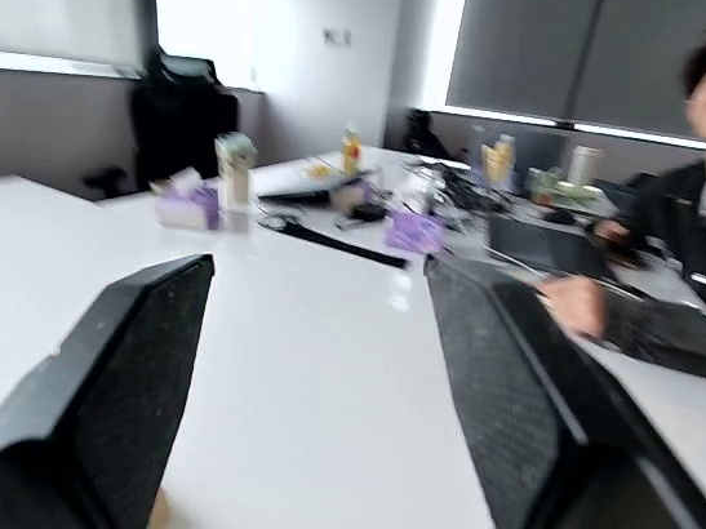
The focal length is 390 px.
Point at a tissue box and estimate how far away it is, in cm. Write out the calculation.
Position in the image: (195, 209)
Endpoints: (156, 207), (218, 207)
Size in pixels = 218 - 156 = 62 px
Physical size ≈ 11.2 cm
Distance from the camera = focal length * physical size / size in pixels = 390 * 11.2 / 62 = 70.5 cm
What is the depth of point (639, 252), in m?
0.947
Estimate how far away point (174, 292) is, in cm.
8.1
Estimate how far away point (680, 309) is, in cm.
52.5
